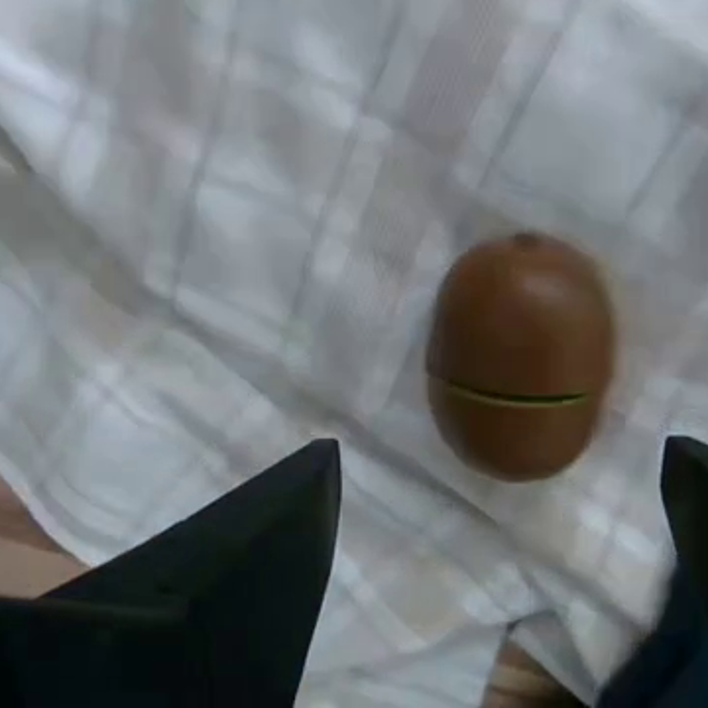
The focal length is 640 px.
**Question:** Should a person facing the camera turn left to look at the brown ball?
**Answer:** yes

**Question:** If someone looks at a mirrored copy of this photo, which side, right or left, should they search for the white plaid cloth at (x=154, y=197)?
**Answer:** right

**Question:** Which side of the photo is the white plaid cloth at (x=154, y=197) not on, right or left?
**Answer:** right

